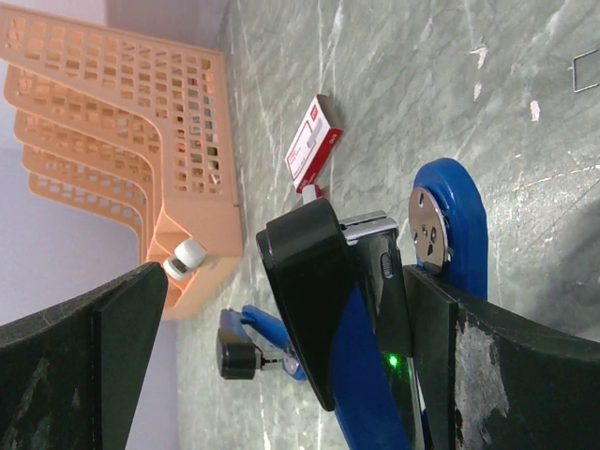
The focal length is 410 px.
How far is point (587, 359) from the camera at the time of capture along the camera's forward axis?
0.178ft

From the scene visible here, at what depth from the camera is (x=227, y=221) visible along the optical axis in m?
0.479

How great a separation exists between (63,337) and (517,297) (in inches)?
6.16

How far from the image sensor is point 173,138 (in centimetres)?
49.8

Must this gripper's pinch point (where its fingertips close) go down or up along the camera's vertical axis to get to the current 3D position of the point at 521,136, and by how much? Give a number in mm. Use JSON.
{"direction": "up", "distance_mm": 53}

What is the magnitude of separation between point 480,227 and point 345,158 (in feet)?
0.562

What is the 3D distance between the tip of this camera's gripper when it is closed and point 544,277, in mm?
98

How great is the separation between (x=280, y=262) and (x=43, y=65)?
50.0 cm

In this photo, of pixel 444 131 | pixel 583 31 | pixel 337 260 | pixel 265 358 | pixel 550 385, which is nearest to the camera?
pixel 550 385

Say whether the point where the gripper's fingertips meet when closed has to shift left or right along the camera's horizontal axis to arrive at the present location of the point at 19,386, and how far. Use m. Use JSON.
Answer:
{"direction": "left", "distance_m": 0.043}

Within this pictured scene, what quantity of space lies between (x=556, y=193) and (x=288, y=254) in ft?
0.349

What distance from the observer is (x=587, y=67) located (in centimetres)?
14.1

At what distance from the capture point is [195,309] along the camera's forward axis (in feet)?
2.198

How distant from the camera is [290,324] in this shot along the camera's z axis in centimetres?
11.7

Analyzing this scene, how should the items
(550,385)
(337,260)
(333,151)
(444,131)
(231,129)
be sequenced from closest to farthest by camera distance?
1. (550,385)
2. (337,260)
3. (444,131)
4. (333,151)
5. (231,129)

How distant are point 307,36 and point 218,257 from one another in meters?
0.249

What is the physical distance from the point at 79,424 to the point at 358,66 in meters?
0.251

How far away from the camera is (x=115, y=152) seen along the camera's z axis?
63.2 cm

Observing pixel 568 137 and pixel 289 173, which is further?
pixel 289 173

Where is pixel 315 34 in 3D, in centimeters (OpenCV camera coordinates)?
(1.2, -15.6, 33.0)

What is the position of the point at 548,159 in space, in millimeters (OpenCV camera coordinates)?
(93, -24, 152)

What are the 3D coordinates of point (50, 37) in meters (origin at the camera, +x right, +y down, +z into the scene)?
(-0.303, -0.227, 0.485)

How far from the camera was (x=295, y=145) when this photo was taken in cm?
32.9

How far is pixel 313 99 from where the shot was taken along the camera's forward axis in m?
0.303

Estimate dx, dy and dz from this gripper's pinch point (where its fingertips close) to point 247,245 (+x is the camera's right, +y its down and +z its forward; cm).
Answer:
(-5.2, 0.5, 31.1)

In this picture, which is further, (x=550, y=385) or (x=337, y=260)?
(x=337, y=260)

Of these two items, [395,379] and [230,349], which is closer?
[395,379]
